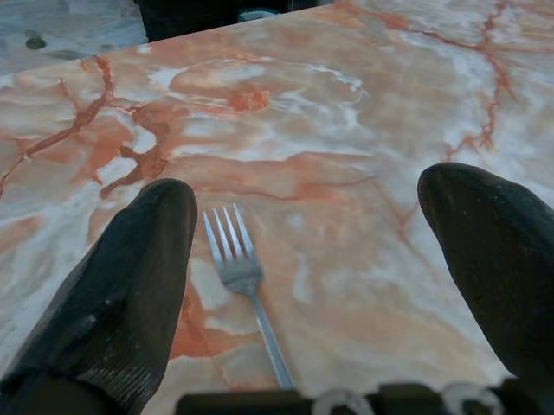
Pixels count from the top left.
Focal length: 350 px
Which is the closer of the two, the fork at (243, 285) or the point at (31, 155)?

the fork at (243, 285)

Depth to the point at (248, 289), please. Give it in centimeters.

~17.8 centimeters

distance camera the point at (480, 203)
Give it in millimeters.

~76 millimeters

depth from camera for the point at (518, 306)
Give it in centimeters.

~6.8 centimeters

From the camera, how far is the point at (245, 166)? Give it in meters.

~0.246 meters

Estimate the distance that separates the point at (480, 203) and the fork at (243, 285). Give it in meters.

~0.129 meters

